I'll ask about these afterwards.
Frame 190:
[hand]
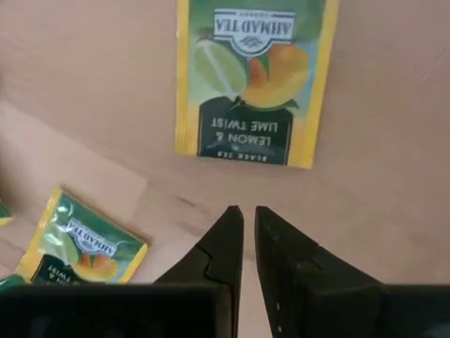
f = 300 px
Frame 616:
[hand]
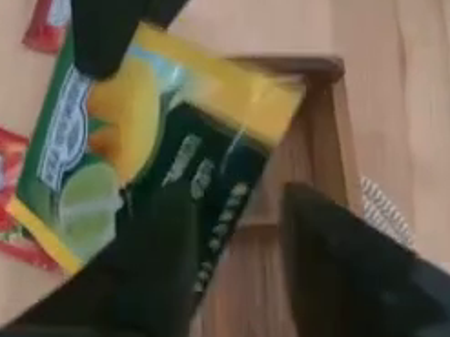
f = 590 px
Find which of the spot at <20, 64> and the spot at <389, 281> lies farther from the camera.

the spot at <20, 64>

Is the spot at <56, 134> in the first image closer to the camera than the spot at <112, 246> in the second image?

no

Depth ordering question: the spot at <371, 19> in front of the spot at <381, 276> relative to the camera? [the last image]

no

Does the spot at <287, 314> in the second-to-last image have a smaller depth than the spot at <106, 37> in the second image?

yes

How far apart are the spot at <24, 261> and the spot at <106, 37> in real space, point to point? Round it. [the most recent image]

roughly 22 cm

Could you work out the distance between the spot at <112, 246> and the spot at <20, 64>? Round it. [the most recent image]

roughly 30 cm

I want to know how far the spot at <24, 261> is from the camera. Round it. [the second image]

roughly 32 cm

